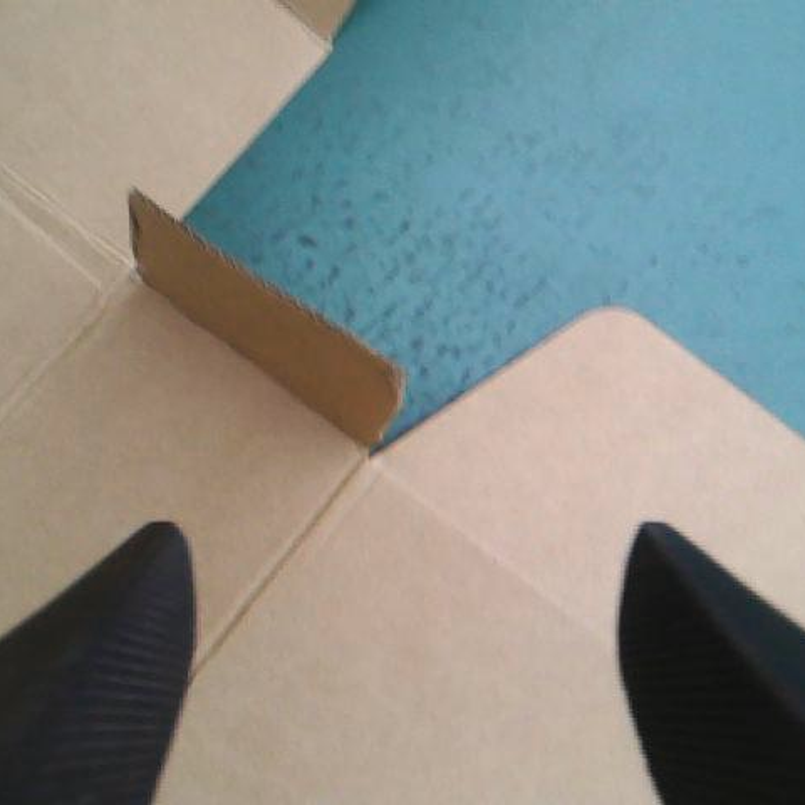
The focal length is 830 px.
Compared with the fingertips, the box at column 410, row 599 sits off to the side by 3 mm right.
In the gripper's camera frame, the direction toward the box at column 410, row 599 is down.
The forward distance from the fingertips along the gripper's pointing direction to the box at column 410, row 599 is 130 mm.
